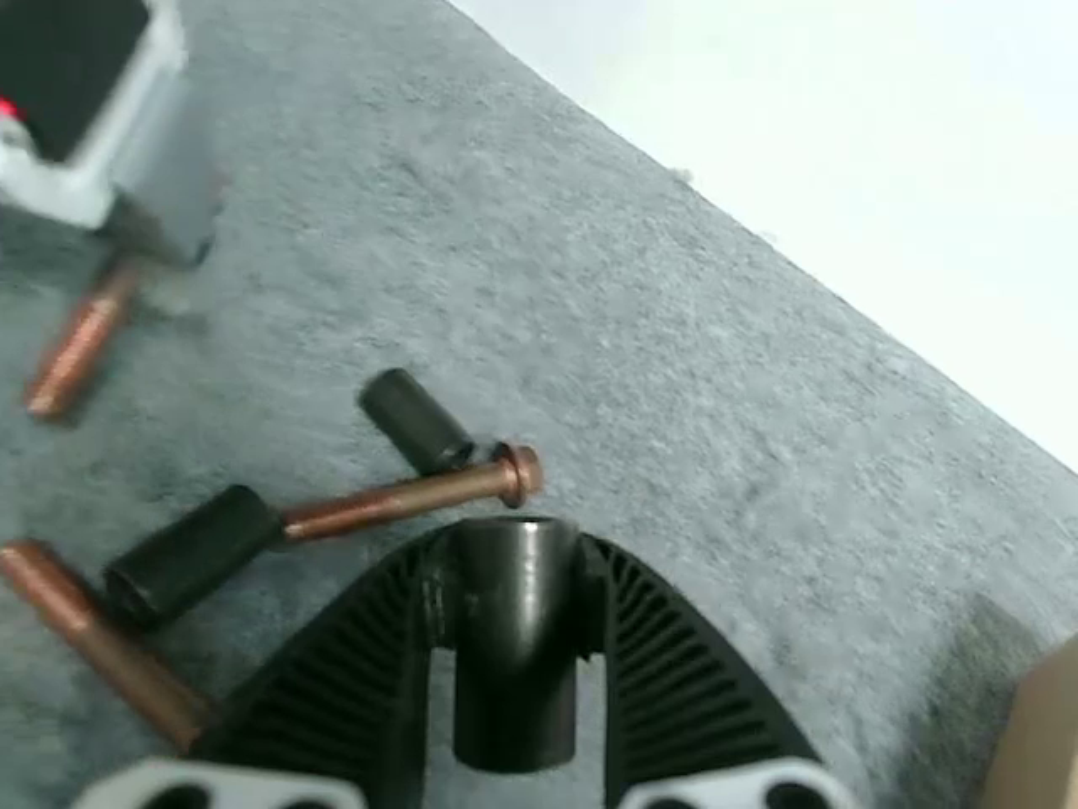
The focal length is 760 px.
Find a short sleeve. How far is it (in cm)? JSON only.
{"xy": [413, 418], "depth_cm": 22.0}
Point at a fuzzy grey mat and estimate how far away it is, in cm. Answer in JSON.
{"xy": [674, 337], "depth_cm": 33.0}
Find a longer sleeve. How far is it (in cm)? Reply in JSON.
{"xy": [189, 553], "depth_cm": 16.7}
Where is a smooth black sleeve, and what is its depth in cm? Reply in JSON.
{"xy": [506, 649], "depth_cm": 11.4}
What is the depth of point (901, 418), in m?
0.36
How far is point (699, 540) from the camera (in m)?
0.25
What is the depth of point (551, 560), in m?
0.12
